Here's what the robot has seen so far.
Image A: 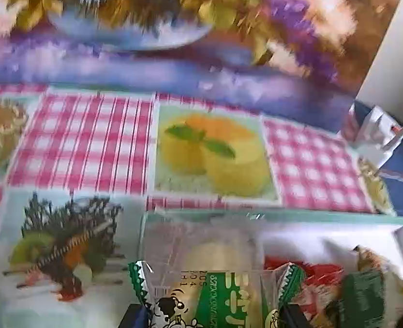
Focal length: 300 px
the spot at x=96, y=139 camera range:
26.1 cm.
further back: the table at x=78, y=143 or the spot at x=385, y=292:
The table at x=78, y=143.
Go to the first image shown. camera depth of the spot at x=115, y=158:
25.2 cm.
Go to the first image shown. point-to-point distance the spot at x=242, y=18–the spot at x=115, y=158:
18.8 cm.
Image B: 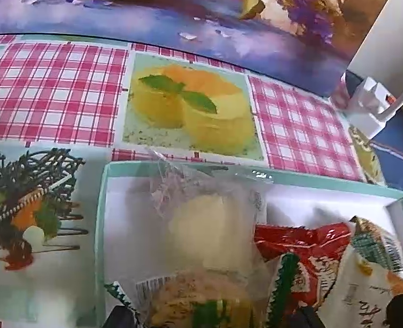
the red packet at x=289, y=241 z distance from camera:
15.4 cm.
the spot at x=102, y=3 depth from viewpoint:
24.5 cm.
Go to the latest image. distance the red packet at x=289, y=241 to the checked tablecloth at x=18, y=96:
22.3 cm.
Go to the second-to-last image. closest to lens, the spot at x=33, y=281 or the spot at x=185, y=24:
The spot at x=33, y=281.
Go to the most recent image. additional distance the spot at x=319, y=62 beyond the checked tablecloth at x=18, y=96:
10.8 cm.
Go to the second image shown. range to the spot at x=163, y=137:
22.0 cm.
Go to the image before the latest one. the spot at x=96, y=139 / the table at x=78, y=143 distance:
1.8 cm.
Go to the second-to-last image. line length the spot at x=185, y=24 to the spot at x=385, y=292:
28.5 cm.
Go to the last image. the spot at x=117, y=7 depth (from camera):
25.0 cm.
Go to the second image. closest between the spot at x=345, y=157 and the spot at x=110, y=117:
The spot at x=110, y=117.
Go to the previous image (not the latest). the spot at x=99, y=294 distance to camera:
17.7 cm.
